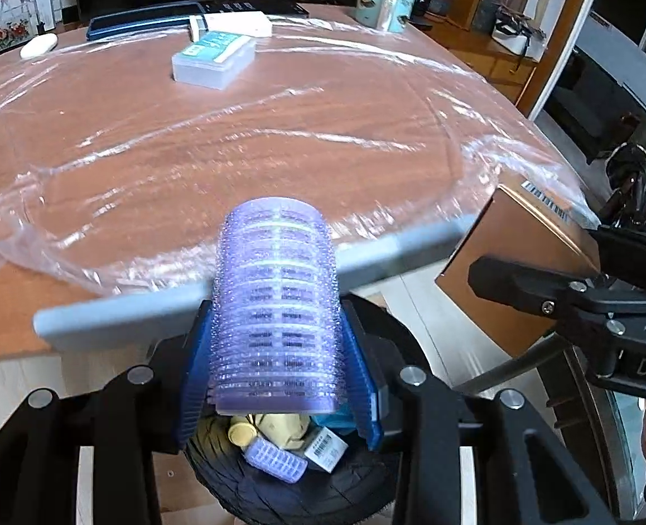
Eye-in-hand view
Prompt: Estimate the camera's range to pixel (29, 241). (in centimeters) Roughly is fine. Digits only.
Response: 15

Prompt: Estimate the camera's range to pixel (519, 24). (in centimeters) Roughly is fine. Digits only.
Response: 147

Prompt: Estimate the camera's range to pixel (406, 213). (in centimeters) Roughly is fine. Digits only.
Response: 22

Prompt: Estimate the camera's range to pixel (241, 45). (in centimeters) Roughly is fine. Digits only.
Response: 27

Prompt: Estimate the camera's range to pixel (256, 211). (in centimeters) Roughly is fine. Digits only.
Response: 11

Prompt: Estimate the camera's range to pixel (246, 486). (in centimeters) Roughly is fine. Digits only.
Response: 28

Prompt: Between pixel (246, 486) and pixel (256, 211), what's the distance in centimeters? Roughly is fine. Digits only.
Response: 30

